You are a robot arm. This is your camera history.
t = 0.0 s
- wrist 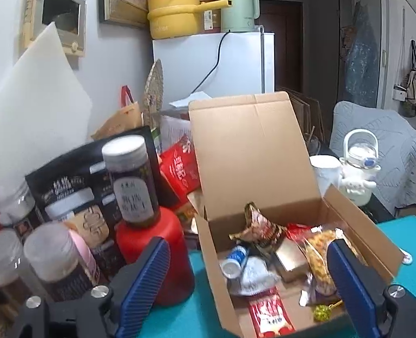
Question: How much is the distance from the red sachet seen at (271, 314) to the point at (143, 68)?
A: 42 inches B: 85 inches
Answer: A

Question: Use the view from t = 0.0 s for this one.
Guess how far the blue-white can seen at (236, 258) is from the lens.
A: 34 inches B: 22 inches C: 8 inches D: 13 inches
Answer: D

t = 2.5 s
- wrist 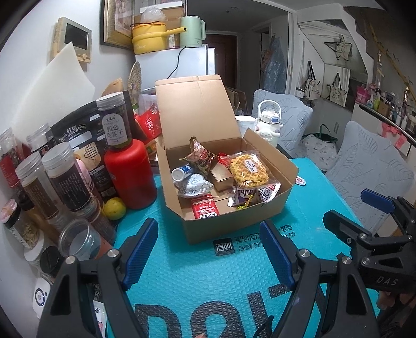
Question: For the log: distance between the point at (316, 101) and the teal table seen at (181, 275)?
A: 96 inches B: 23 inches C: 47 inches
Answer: A

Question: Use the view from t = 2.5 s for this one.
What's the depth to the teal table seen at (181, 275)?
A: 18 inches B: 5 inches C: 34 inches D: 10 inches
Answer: D

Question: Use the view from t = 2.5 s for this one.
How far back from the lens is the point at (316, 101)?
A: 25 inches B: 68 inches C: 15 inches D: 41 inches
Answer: B

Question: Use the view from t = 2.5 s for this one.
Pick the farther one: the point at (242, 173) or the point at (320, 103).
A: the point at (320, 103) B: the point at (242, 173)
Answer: A

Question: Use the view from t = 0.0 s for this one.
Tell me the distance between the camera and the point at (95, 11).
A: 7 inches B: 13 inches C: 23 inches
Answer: C

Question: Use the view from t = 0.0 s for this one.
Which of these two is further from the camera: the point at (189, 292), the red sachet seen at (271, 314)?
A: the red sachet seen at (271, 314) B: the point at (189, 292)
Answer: B

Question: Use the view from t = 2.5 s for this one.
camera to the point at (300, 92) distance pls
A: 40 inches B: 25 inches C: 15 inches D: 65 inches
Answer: D

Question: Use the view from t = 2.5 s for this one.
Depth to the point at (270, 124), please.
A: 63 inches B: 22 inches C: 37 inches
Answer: B

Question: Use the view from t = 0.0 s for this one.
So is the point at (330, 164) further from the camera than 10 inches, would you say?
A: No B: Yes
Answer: B

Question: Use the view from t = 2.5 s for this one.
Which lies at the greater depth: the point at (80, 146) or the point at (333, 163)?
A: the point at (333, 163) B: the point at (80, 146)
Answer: A

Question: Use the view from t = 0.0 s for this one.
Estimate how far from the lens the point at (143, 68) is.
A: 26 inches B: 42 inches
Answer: B

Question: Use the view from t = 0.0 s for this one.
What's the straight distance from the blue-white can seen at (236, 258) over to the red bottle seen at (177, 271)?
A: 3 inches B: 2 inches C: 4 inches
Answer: C

